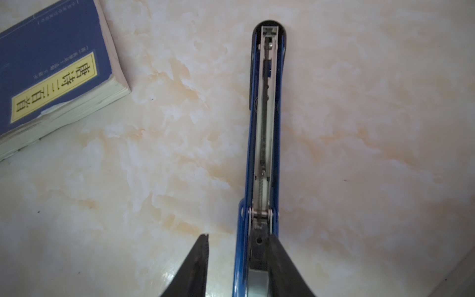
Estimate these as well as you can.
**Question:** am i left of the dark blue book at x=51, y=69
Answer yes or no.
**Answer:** no

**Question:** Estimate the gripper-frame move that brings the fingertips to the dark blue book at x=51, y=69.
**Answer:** left 0.178 meters, up 0.079 meters and forward 0.118 meters

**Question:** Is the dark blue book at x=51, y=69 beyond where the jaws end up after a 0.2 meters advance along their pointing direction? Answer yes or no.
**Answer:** no

